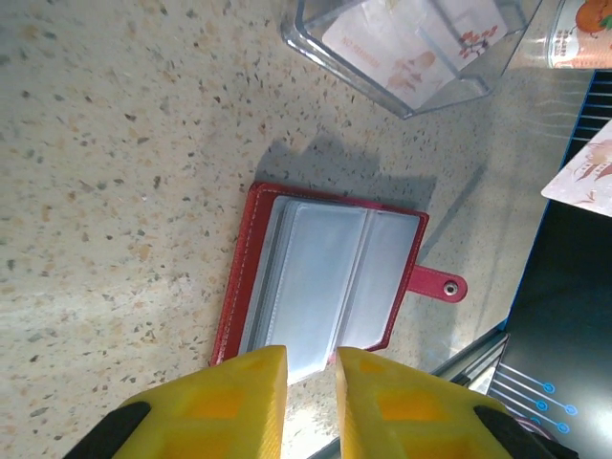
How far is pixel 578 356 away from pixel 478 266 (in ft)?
1.235

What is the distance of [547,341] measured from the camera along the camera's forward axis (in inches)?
25.76

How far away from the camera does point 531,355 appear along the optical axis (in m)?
0.671

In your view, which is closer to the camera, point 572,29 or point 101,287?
point 101,287

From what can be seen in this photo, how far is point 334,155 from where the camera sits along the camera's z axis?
7.24 inches

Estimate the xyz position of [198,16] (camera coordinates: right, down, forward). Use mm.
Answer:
(-34, -67, 117)

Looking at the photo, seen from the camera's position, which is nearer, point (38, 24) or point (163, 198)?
point (38, 24)

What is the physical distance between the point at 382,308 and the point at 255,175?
0.146m

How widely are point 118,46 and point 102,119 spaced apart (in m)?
0.021

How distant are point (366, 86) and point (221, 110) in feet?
0.270

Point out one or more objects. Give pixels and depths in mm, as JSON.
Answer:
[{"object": "card holder", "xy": [330, 276], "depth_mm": 190}]

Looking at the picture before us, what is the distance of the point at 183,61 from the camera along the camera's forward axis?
0.385ft

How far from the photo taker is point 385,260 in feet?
0.777

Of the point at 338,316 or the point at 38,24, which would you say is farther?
the point at 338,316

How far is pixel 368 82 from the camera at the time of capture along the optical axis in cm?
18.0

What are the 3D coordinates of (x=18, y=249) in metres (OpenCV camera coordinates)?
(-0.079, 0.006, 0.101)

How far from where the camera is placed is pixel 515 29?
181mm

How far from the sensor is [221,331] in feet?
0.514
